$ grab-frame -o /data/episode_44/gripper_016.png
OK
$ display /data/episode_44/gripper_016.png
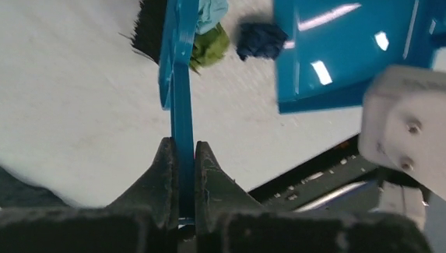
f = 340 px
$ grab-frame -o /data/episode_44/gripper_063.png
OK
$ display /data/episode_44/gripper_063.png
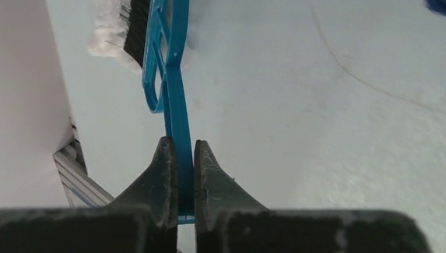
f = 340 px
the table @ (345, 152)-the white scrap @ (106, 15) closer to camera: The table
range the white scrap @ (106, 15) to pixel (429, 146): 21.1 centimeters
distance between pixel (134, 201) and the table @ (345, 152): 13.9 centimeters
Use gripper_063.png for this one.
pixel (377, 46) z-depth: 14.7 centimeters
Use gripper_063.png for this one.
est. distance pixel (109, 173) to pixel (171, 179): 34.0 centimeters
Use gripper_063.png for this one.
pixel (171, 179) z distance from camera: 9.5 centimeters
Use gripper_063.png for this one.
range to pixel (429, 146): 15.9 centimeters
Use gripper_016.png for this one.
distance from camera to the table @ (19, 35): 20.8 centimeters
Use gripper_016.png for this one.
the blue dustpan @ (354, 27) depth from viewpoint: 26.0 centimeters
